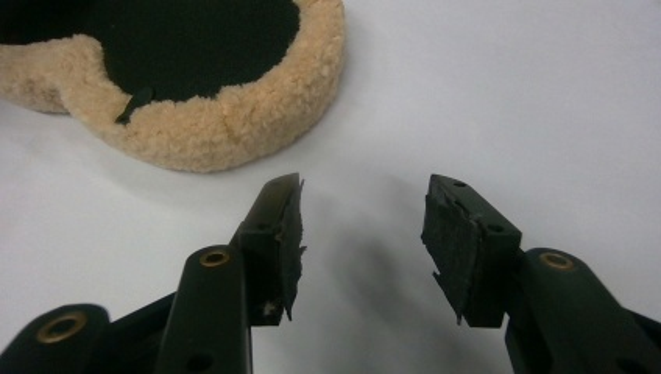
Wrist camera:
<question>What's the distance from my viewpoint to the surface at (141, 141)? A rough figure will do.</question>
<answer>Looks like 13 cm.</answer>
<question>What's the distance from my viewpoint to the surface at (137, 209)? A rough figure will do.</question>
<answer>Looks like 14 cm.</answer>
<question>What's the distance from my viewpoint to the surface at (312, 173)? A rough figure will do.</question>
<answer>Looks like 15 cm.</answer>
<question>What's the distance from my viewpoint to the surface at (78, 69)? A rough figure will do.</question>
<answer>Looks like 14 cm.</answer>
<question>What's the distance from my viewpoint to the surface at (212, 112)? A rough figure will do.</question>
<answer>Looks like 13 cm.</answer>
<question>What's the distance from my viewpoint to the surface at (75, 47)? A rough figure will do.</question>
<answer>Looks like 15 cm.</answer>
